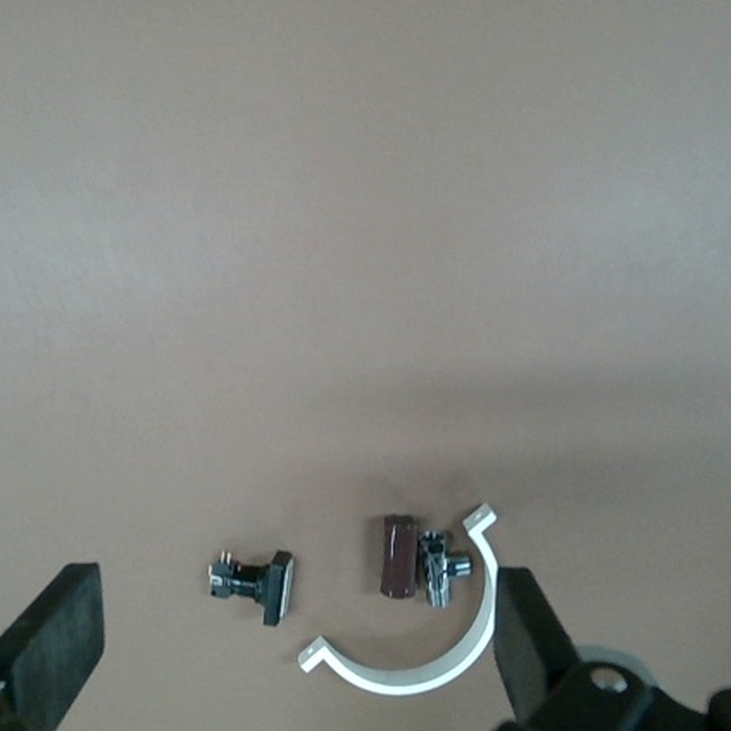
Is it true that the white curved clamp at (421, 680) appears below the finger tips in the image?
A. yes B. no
A.
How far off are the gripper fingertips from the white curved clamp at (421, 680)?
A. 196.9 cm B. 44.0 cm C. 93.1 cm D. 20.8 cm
B.
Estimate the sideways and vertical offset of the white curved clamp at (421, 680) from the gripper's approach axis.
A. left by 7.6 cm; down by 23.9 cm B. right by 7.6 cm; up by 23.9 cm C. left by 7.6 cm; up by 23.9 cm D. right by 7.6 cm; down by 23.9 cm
D.
